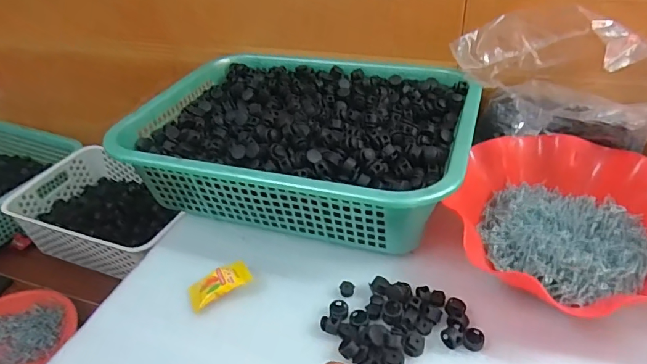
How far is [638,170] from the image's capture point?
0.460m

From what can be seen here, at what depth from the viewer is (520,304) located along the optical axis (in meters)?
0.402

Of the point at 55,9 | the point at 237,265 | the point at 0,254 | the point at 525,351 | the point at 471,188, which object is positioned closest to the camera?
the point at 525,351

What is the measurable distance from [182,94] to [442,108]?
0.344 metres

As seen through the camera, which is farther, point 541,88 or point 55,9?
point 55,9

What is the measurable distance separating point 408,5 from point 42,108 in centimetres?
110.2

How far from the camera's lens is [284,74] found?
2.155 feet

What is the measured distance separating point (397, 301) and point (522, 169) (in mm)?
221

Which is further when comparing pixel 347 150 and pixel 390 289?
pixel 347 150

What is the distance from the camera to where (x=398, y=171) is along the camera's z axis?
1.403 ft

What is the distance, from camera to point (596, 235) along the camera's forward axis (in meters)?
0.432

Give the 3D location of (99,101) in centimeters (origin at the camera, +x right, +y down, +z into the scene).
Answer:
(-65.9, -23.7, 132.7)

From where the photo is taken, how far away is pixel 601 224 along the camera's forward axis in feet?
1.440

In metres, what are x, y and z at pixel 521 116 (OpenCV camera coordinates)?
(0.208, -0.069, 0.474)

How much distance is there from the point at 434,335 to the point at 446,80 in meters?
0.340

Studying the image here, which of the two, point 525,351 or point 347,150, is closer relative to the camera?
point 525,351

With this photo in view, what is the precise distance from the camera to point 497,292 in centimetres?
41.3

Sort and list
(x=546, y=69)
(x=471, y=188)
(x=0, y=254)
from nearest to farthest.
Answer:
(x=471, y=188)
(x=546, y=69)
(x=0, y=254)

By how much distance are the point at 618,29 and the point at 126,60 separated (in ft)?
4.080

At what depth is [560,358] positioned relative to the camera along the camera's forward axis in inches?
14.24

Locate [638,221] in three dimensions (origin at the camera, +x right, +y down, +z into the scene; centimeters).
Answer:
(30.5, 3.8, 43.7)

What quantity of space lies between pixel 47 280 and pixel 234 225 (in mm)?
621

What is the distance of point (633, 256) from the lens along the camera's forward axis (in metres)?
0.404
